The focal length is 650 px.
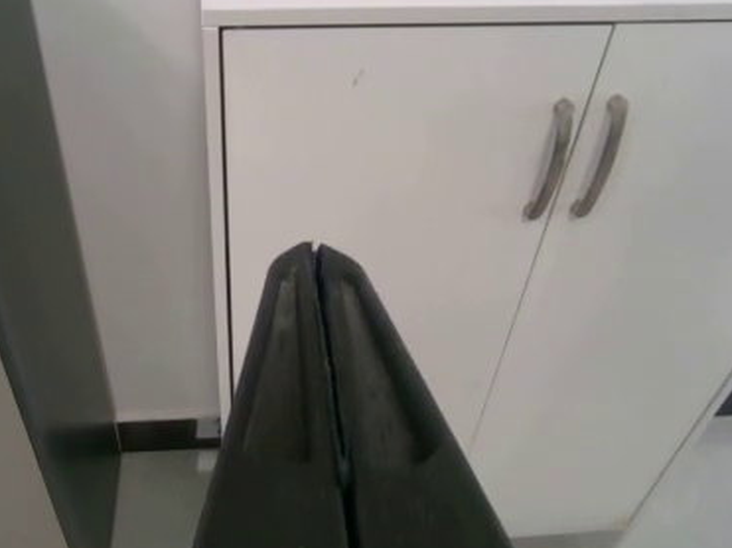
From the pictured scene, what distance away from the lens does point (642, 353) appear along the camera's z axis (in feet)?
1.878

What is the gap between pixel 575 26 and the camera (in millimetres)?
381

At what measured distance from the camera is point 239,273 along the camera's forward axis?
43.1 centimetres

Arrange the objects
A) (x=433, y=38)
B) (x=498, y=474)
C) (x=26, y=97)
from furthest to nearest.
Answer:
(x=498, y=474)
(x=26, y=97)
(x=433, y=38)

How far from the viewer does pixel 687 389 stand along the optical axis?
0.621m

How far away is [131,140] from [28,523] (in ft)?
1.267

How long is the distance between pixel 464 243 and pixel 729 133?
17.3 cm

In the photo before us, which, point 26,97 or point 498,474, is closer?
point 26,97

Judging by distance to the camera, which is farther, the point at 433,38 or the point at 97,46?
the point at 97,46

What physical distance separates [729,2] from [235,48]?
0.895 ft

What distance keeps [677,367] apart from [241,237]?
0.403 meters

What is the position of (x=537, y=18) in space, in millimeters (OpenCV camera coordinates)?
(90, -138, 371)

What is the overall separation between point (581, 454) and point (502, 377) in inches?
6.41

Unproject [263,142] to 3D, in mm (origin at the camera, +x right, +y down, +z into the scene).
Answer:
(-61, -77, 377)

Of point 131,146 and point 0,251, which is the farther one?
point 131,146

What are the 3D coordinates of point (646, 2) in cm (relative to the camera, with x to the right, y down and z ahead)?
(15.0, -14.8, 38.4)

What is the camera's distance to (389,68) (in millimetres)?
368

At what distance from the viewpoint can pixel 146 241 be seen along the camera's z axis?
2.253 ft

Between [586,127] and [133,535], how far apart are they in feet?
2.309

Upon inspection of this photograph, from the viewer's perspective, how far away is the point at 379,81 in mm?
371

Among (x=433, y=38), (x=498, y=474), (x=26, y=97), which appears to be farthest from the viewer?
(x=498, y=474)

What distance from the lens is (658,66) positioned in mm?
405

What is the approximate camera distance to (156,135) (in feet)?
2.043
